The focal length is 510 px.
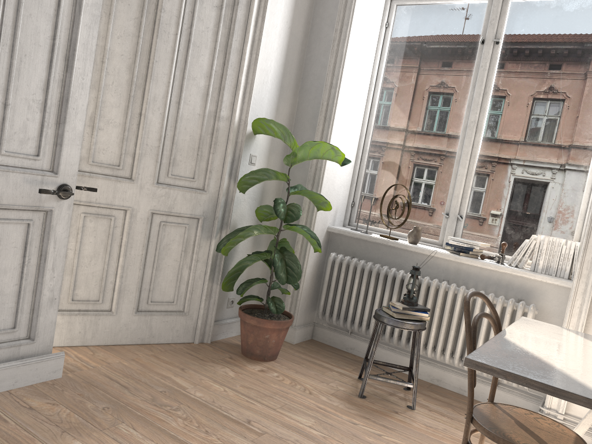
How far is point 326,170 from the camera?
392 cm

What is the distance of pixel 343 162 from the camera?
3.36m

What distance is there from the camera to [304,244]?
3.98 meters

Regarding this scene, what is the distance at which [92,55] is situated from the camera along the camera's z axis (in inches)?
101

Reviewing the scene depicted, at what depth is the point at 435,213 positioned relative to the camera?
155 inches

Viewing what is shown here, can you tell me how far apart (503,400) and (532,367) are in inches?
77.0

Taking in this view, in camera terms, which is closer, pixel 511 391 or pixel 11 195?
pixel 11 195

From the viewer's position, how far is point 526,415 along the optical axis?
2.16 metres

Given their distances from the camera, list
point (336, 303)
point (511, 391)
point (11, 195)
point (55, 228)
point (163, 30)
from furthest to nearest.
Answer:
point (336, 303) → point (511, 391) → point (163, 30) → point (55, 228) → point (11, 195)

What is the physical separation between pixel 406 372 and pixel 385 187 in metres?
1.45

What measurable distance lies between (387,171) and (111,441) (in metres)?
2.85

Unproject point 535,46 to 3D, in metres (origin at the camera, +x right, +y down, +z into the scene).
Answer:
(1.68, -1.26, 3.60)

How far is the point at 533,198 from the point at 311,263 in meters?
1.67

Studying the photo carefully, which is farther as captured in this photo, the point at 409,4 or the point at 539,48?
the point at 409,4

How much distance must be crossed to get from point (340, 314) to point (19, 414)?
2.26 m

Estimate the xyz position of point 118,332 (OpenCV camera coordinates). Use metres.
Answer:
(-1.14, 0.69, 3.31)

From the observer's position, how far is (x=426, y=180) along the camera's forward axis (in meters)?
3.99

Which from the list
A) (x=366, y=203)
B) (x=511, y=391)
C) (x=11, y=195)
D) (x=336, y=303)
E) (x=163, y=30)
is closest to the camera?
(x=11, y=195)

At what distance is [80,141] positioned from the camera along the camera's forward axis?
2.61 m

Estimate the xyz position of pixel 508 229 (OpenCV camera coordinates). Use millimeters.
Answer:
(1518, 24, 3663)

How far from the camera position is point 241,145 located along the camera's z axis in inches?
140

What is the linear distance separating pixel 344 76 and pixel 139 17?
1530 mm
